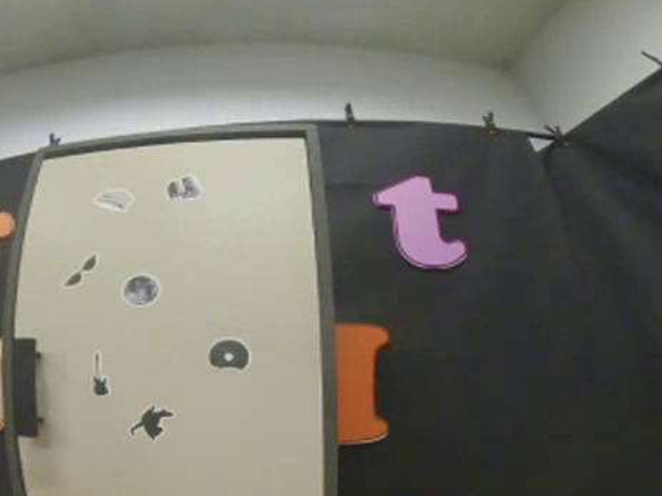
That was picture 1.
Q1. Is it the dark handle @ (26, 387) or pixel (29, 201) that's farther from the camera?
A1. Pixel (29, 201).

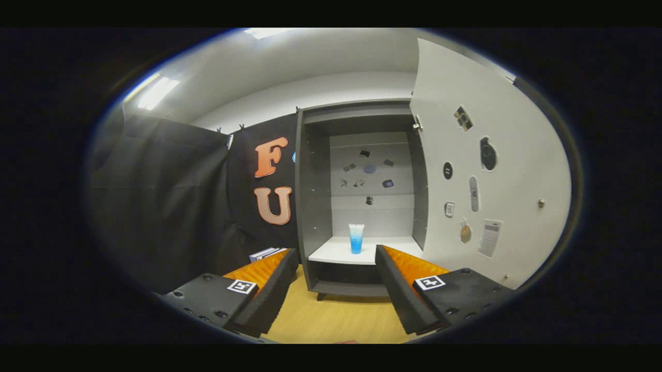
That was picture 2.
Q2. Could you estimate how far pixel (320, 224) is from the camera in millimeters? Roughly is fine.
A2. 632 millimetres.

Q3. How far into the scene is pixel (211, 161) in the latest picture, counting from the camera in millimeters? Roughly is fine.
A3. 1017 millimetres.

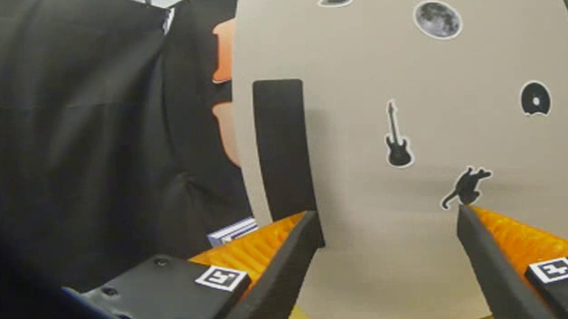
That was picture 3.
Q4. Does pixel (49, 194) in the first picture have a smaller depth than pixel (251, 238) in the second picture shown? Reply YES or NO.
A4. YES.

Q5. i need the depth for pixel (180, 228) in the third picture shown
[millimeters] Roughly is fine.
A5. 1156 millimetres.

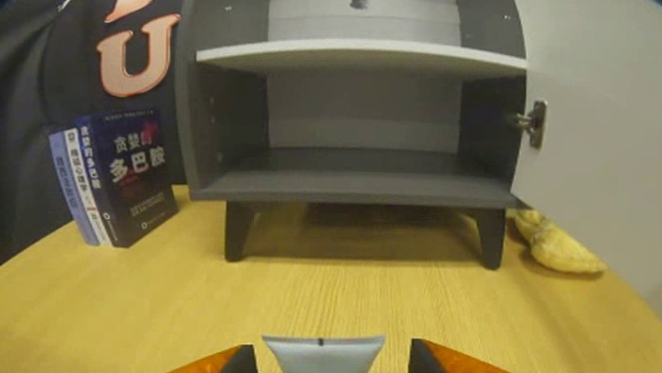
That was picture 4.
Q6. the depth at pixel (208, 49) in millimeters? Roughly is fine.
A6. 329 millimetres.

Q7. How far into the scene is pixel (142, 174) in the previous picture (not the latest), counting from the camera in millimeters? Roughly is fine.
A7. 1120 millimetres.

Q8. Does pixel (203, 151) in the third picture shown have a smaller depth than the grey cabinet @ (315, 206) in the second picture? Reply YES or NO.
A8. NO.

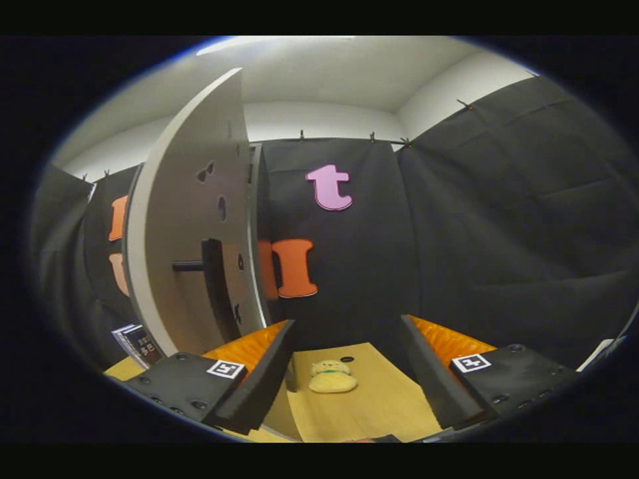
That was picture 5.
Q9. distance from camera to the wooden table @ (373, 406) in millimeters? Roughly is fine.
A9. 438 millimetres.

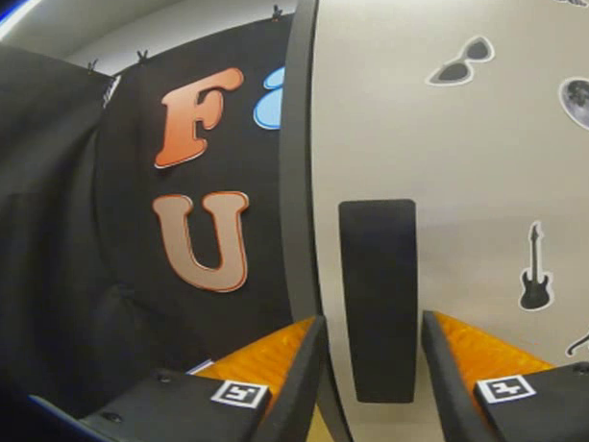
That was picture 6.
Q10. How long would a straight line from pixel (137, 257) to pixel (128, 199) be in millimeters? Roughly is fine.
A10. 190 millimetres.

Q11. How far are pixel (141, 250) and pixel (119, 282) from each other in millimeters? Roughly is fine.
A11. 157 millimetres.

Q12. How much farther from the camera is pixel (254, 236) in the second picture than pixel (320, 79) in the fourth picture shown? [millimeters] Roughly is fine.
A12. 484 millimetres.

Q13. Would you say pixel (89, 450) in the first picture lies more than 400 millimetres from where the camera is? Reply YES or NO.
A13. YES.

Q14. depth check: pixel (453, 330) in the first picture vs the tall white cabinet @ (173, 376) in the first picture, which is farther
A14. Pixel (453, 330) in the first picture.

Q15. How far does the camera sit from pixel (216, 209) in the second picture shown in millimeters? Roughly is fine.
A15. 1019 millimetres.

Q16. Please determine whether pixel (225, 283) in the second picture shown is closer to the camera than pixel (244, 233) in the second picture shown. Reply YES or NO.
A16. YES.

